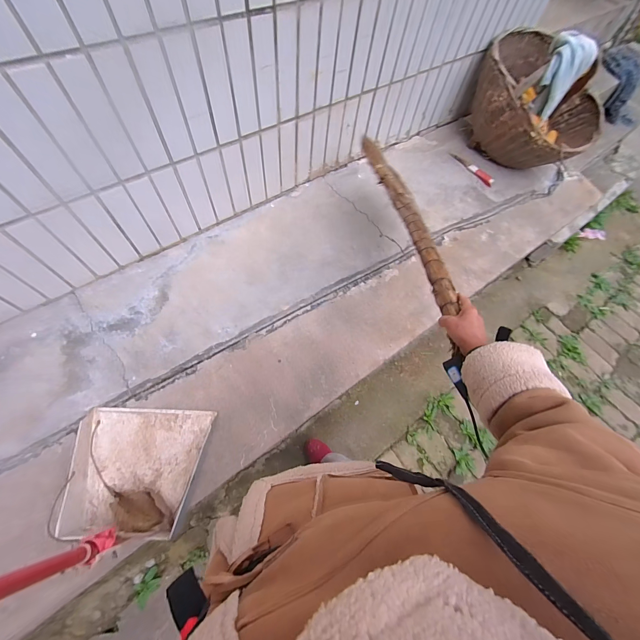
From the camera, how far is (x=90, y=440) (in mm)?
670

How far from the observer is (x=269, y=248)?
938 millimetres

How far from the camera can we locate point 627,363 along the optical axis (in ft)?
4.808

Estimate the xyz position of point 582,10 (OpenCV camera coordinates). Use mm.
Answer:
(1189, -1401, 1315)

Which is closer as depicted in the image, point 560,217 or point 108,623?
point 108,623

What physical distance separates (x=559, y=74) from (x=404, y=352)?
3.585 ft

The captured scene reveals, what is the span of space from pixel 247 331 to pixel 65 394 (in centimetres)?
45.9

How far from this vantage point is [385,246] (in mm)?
993

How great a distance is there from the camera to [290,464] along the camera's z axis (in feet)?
3.614

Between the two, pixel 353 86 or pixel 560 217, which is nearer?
pixel 353 86

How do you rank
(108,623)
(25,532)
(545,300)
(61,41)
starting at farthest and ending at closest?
(545,300) > (108,623) > (25,532) > (61,41)

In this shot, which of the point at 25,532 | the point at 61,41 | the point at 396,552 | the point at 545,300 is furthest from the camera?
the point at 545,300

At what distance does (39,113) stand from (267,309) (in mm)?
596

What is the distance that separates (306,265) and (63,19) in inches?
26.40

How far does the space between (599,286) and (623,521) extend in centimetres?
203.6

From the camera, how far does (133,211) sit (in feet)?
2.505

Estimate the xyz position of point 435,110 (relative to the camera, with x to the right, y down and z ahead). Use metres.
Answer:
(0.472, -0.855, 1.184)

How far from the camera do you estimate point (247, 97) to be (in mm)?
718

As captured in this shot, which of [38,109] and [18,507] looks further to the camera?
[18,507]

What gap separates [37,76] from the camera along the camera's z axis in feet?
1.609

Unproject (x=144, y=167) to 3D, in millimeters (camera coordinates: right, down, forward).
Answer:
(-423, -367, 700)

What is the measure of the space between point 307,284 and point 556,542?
811 mm
